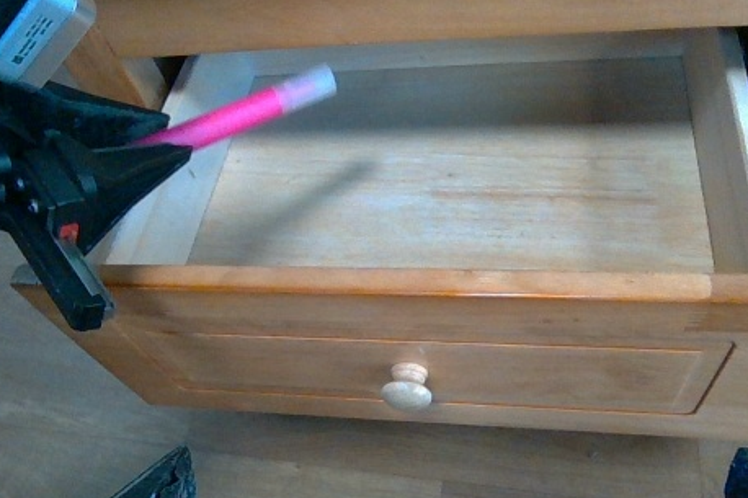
Query: does the gripper's pointing line pass within 5.1 cm of the marker seen at column 239, row 115
Result: No
Query: If the hand keeps moving straight where it points, how far until the fingertips are level with the marker seen at column 239, row 115? A rough figure will do. Reply in plain English.
Result: Ignoring sideways offset, the marker seen at column 239, row 115 is ahead of the fingertips along the gripper's axis by 24 cm.
Query: Suppose you drive the end effector forward by 13 cm. Would you still come up short of the drawer seen at column 443, row 356?
Result: Yes
Query: Gripper pointing at the drawer seen at column 443, row 356 with under 5 cm of offset from its axis?
Result: No
